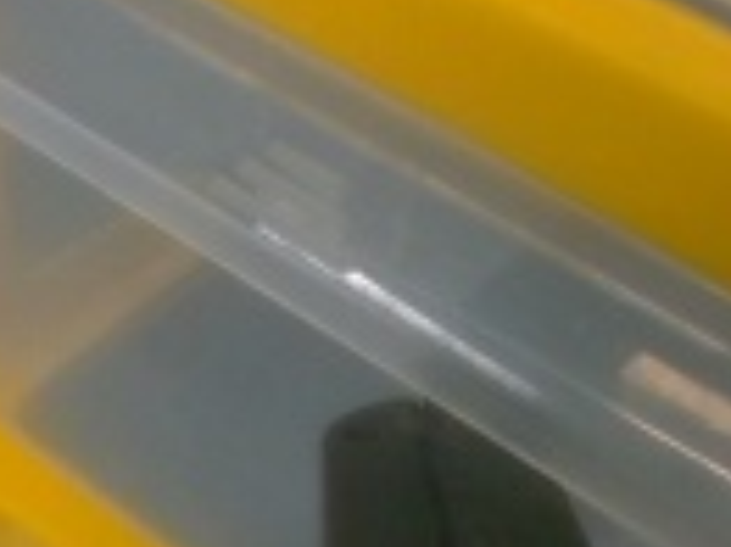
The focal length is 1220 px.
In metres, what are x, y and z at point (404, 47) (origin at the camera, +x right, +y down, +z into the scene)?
(0.003, -0.015, 0.084)

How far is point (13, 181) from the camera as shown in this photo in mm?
138

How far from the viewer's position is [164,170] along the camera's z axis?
0.104 meters

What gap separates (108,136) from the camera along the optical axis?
0.104 m

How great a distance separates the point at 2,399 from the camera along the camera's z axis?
16.3 cm

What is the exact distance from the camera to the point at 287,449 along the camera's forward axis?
12.3 centimetres

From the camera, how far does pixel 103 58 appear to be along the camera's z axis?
10.2 centimetres

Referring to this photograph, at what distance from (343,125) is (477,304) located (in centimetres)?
1.7

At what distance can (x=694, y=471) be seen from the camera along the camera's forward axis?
0.271ft

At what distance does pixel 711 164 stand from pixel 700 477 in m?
0.022

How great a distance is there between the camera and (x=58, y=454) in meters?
0.161

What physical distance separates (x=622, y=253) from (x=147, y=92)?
0.041 meters

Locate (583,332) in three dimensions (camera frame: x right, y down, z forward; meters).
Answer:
(0.016, 0.004, 0.088)

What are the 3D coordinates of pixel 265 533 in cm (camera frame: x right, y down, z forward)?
(-1.2, 3.0, 13.7)

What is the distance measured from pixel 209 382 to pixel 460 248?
5.2 centimetres

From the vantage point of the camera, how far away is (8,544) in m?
0.160
